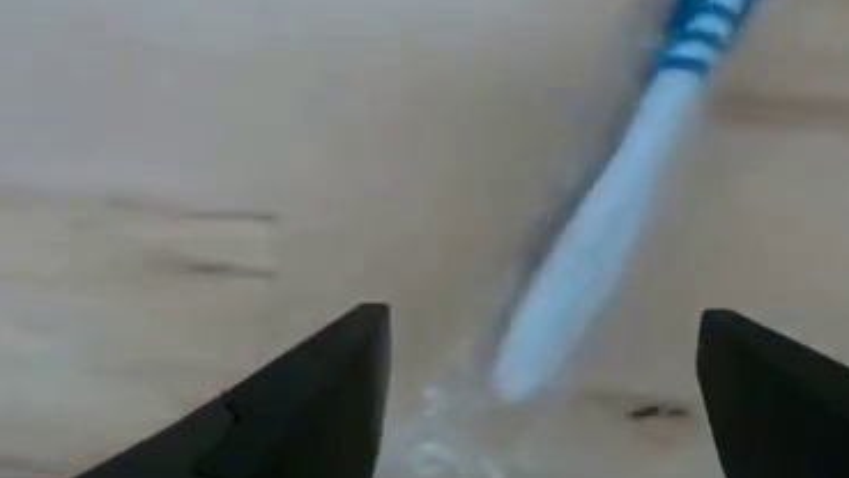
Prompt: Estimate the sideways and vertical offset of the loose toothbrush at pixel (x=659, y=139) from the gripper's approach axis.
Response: Right 1.9 cm, then up 2.4 cm

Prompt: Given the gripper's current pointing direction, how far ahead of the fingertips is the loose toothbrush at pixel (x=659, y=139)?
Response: 2.1 cm

